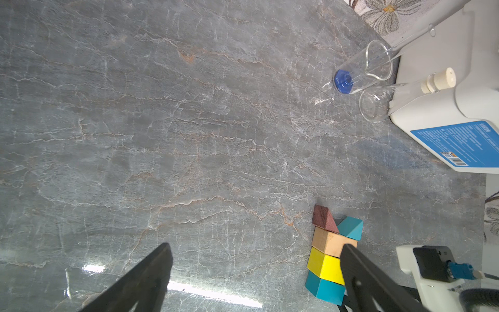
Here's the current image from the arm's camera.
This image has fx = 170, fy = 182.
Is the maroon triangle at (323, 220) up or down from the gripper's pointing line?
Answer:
down
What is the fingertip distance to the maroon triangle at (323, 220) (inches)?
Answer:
8
